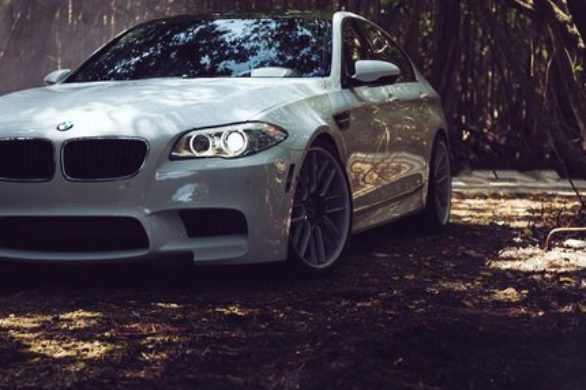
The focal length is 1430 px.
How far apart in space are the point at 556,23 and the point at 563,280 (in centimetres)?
211

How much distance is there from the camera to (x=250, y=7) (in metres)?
14.8

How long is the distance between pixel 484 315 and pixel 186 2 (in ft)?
32.4

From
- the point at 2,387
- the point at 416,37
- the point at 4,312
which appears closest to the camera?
the point at 2,387

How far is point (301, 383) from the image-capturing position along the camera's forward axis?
185 inches

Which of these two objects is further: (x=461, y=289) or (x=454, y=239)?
(x=454, y=239)

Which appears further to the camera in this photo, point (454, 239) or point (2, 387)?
point (454, 239)

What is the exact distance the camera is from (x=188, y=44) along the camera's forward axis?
26.1 ft

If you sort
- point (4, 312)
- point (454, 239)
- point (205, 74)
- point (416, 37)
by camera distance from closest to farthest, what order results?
1. point (4, 312)
2. point (205, 74)
3. point (454, 239)
4. point (416, 37)

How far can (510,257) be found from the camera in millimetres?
8235

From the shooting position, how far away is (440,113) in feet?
30.8

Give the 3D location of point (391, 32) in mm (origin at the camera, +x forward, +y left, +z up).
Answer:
(14723, -1013, 1669)

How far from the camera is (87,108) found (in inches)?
268

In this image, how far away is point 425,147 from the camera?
889cm

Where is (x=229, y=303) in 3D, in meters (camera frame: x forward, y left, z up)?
(6.43, 0.28, -0.49)

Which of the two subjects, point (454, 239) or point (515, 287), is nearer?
point (515, 287)

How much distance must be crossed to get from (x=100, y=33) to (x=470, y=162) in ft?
14.9

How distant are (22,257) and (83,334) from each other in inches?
44.5

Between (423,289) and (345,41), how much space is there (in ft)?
5.77

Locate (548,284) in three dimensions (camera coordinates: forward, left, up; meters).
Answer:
(7.11, -1.27, -0.44)

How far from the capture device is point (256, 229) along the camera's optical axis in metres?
6.57

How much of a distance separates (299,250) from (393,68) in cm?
127

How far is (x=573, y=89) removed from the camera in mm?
8567
